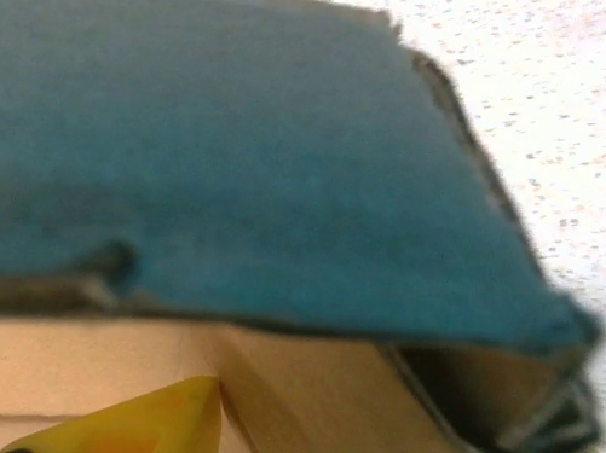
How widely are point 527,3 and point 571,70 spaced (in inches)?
2.10

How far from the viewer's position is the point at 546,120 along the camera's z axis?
10.75 inches

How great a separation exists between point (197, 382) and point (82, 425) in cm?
2.2

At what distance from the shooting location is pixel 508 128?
0.27 m

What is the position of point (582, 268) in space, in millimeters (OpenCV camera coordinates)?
(141, 21, 243)

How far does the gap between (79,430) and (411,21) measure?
27.7 cm

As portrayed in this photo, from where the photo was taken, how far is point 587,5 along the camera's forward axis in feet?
1.03

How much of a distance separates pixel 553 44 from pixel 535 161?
0.294ft

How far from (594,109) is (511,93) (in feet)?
0.18

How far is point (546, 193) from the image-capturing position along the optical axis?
255 mm

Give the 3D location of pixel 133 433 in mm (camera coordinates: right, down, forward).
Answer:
(-26, 31, 70)

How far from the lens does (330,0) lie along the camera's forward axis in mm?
274

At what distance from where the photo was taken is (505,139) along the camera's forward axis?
0.860 ft

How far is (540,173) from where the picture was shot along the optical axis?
0.26m

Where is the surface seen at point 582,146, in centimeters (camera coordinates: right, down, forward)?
(15.7, -4.5, 27.2)

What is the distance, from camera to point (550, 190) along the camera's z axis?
256 mm

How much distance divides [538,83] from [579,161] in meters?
0.05

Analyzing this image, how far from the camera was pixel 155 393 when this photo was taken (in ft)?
0.27

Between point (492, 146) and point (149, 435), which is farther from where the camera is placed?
point (492, 146)

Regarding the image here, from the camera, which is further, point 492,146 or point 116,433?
point 492,146
